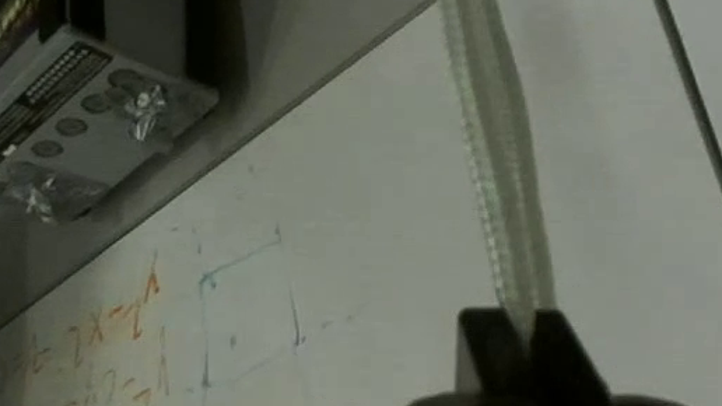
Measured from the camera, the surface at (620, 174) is 55.4 centimeters away.
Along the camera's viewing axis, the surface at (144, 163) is 90.8 centimeters out.
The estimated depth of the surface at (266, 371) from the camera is 71.9 centimeters.
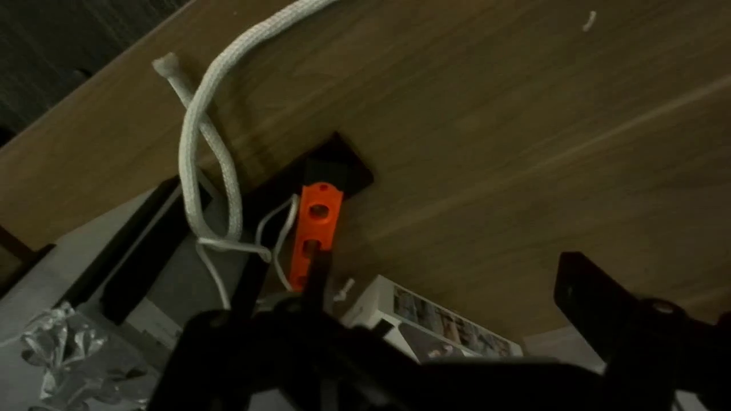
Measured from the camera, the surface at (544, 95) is 39.2 centimeters away.
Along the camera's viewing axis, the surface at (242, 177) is 45.7 centimeters out.
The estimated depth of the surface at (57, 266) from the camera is 39.2 centimeters.
